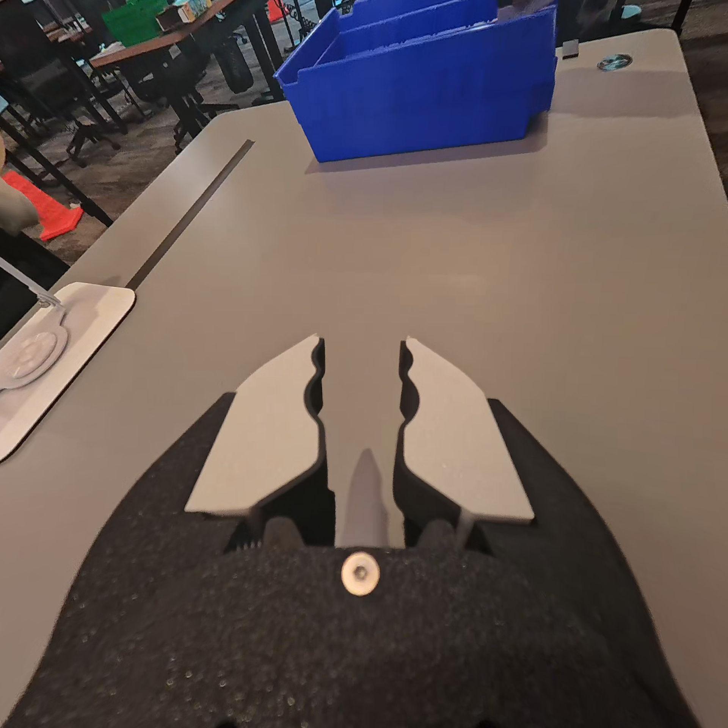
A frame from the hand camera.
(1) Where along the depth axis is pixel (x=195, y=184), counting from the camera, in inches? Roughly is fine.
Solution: 20 inches
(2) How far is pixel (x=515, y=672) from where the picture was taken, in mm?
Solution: 40 millimeters
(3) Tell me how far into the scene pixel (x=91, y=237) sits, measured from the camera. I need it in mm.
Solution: 2279 millimeters
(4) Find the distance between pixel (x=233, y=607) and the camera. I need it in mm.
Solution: 45 millimeters
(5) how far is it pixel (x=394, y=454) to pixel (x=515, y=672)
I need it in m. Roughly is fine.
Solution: 0.17 meters
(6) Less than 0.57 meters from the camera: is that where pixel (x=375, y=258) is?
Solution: Yes
